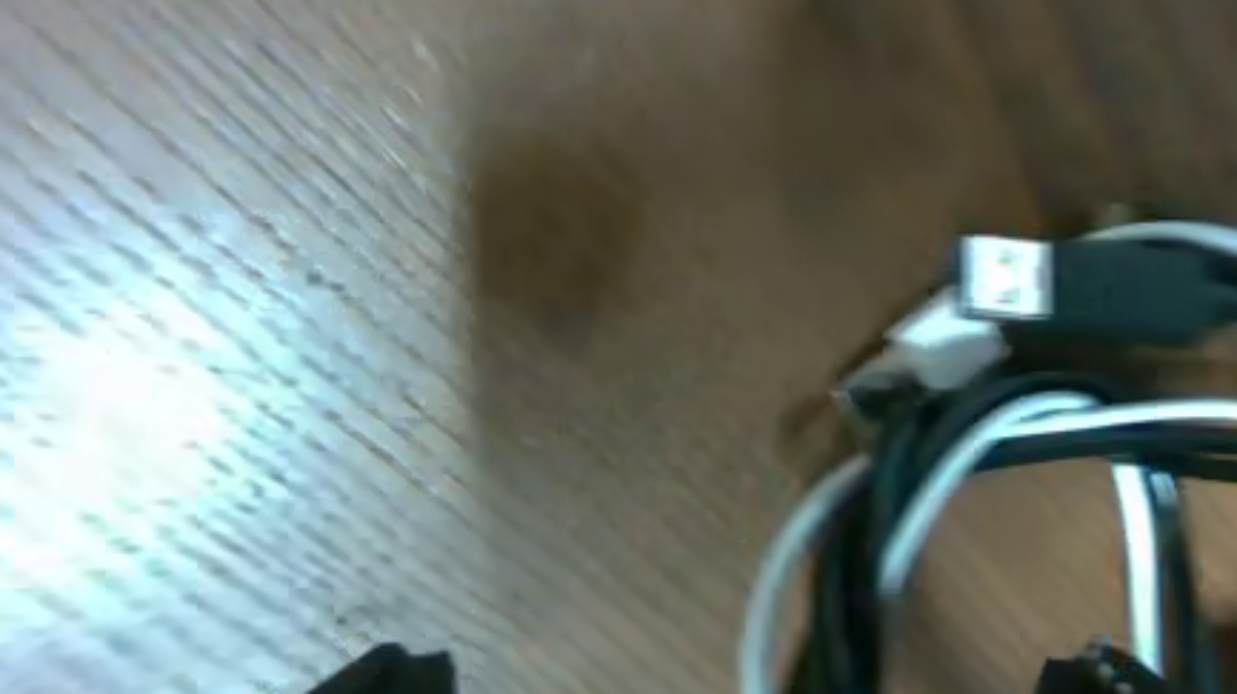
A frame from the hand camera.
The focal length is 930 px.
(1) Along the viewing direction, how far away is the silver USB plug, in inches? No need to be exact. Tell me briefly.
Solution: 6 inches, roughly.
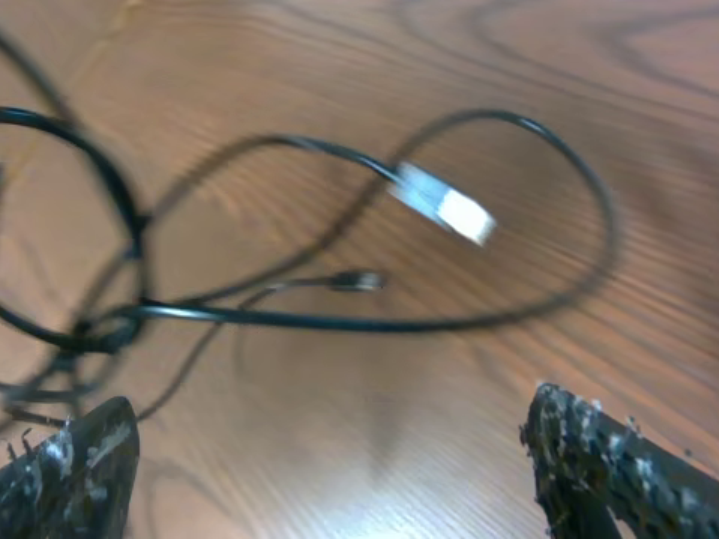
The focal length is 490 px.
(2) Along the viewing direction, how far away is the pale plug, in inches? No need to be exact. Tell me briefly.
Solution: 14 inches, roughly.
